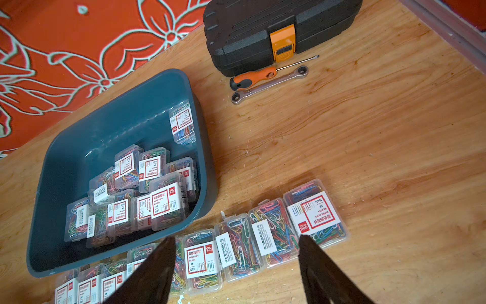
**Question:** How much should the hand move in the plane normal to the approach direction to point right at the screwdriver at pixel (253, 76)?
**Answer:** Right: 2.5 cm, up: 6.0 cm

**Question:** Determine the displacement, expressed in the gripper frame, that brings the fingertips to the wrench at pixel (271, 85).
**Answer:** Right: 5.6 cm, up: 4.6 cm, forward: 25.1 cm

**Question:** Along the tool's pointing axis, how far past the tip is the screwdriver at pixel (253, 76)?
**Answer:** 25.6 cm

